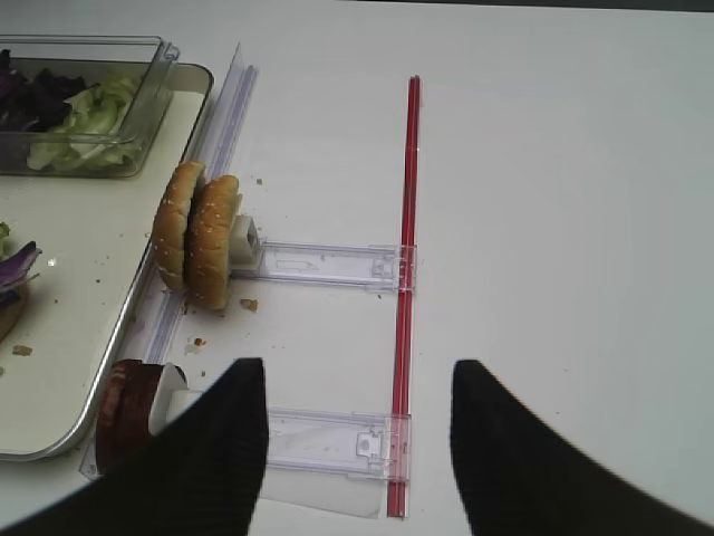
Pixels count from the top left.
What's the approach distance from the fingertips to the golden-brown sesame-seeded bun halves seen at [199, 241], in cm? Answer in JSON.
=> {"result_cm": 21.5}
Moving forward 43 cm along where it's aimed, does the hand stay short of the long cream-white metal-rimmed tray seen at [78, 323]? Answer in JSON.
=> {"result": false}
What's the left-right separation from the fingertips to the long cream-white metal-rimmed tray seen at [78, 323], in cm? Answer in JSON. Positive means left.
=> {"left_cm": 19.3}
